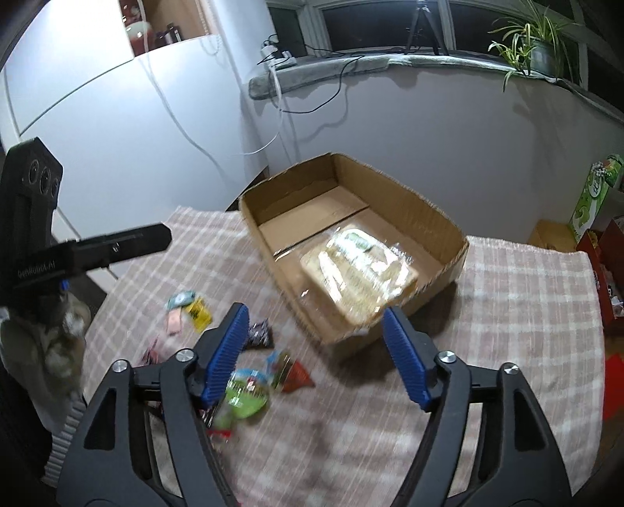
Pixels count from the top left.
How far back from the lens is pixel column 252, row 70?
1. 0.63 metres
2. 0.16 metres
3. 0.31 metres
1.
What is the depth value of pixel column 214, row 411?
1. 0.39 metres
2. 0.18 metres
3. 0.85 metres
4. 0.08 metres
2.
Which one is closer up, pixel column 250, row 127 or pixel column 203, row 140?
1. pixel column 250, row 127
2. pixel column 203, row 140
2.
